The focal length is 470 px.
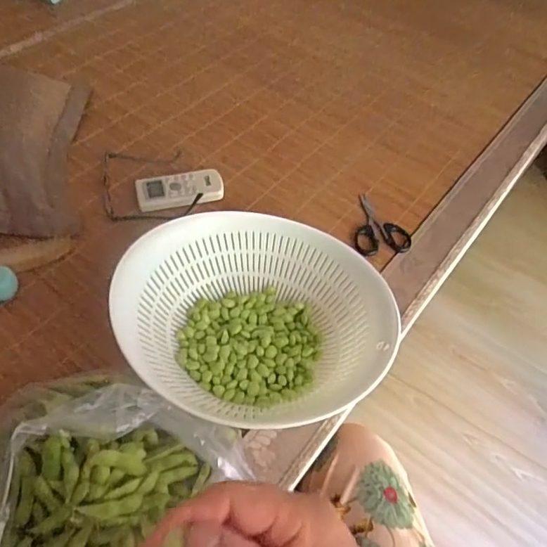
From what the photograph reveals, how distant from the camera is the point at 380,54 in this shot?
0.966 meters

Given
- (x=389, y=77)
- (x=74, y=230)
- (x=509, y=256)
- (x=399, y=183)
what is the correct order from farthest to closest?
(x=509, y=256) > (x=389, y=77) > (x=399, y=183) > (x=74, y=230)

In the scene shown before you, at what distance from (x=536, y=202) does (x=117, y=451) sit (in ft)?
4.524

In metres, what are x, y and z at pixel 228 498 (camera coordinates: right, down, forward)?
(-0.021, 0.105, 0.221)

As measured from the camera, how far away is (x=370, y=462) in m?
0.526

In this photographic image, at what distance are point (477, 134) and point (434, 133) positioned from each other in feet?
0.250

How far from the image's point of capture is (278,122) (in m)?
0.835

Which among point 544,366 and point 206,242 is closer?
point 206,242

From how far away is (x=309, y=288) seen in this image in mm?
571

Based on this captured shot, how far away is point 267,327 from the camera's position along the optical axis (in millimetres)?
547

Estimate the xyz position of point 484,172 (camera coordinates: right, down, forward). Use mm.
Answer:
(340, -162, 764)

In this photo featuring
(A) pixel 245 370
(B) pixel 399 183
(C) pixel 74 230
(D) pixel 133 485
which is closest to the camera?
(D) pixel 133 485

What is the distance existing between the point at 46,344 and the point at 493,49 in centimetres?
101.0

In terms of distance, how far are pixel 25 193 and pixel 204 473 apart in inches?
17.86

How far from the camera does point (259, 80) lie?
909 millimetres

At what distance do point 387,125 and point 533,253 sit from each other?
74.9cm

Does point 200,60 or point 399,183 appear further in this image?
point 200,60

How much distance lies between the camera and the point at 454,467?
0.958 metres

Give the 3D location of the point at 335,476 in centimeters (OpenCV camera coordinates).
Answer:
(6.8, 22.4, 52.3)

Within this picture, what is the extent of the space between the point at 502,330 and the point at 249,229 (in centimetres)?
81.9

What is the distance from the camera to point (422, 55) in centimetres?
97.1

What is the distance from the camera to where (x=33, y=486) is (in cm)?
40.2

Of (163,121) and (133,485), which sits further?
(163,121)
